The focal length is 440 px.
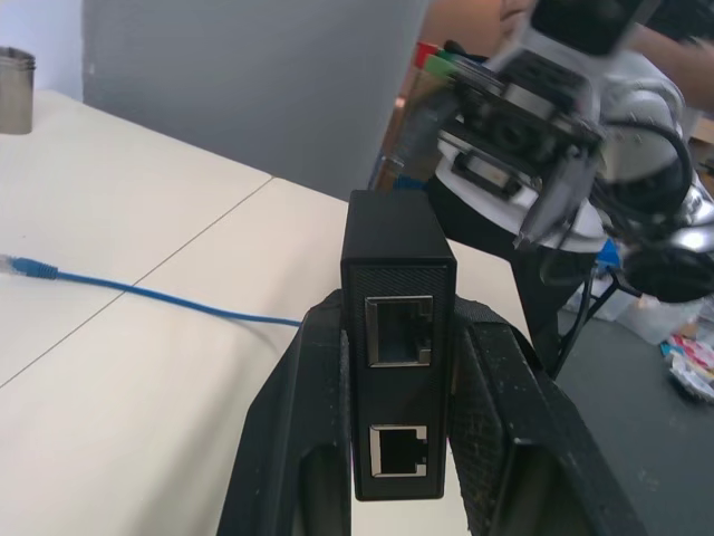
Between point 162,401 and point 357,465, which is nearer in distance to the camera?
point 357,465

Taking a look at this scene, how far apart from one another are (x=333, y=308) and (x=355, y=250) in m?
0.013

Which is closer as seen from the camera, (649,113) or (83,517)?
(83,517)

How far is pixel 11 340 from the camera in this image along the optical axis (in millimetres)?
288

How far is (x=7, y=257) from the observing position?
34.6 cm

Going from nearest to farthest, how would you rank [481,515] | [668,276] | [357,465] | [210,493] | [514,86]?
[481,515]
[357,465]
[514,86]
[210,493]
[668,276]

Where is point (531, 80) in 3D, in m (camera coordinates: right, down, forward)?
(0.074, -0.080, 0.184)

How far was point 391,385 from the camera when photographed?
80 millimetres

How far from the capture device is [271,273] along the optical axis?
1.497ft

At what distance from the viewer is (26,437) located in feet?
0.789

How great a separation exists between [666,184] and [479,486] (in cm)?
32.0

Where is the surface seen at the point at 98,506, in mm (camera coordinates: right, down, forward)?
(-134, 123, 224)

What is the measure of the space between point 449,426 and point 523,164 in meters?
0.147

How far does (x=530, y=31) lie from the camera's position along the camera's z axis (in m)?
0.189

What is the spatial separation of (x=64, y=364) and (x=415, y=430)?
0.291 meters

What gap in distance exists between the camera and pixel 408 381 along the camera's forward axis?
8.0 centimetres

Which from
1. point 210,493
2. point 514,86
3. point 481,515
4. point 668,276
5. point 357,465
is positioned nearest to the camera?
point 481,515

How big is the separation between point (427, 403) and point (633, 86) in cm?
29.2

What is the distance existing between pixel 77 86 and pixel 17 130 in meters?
0.301

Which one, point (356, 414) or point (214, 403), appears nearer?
point (356, 414)

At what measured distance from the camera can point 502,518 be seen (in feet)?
0.210

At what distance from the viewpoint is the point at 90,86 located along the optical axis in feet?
2.599

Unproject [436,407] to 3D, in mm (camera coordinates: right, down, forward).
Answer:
(15, 26, 82)
